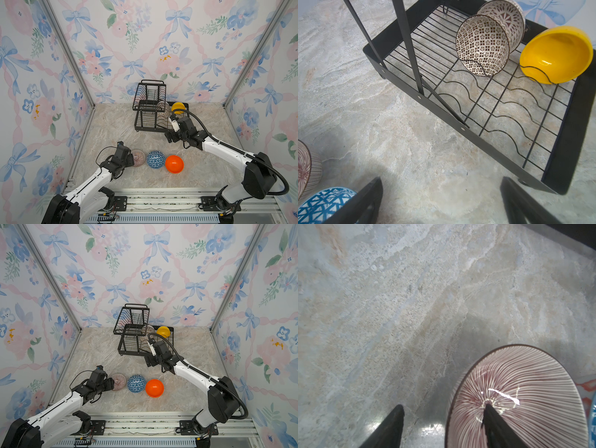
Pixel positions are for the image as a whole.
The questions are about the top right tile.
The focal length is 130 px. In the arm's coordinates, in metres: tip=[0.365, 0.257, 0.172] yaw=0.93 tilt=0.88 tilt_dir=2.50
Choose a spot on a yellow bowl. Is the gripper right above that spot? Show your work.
Yellow bowl: pixel (557, 52)
Spot straight below the gripper: (440, 175)
Error right in the picture ≈ 0.242 m
Error up in the picture ≈ 0.217 m
Picture right, in the arm's axes = (cos(yaw), sin(yaw)) = (cos(0.93), sin(0.93)) = (0.598, 0.802)
Picture up, in the arm's axes = (-sin(yaw), cos(yaw)) = (-0.802, 0.598)
Move = error right * picture right + error up * picture up = 0.242 * (0.598, 0.802) + 0.217 * (-0.802, 0.598) = (-0.029, 0.324) m
New position = tip + move = (0.365, 0.257) + (-0.029, 0.324) = (0.336, 0.581) m
Length of the move = sqrt((-0.029)^2 + 0.324^2) = 0.325 m
Lined up (within 0.02 m)? 0.325 >= 0.02, so no
